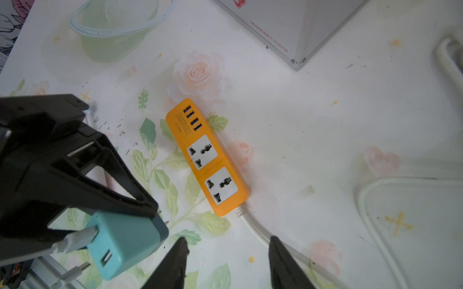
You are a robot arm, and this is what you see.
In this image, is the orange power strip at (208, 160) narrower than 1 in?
No
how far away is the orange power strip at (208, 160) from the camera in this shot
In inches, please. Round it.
9 in
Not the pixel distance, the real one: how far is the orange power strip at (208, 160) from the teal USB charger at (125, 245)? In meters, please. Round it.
0.13 m
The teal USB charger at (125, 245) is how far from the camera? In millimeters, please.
107 mm
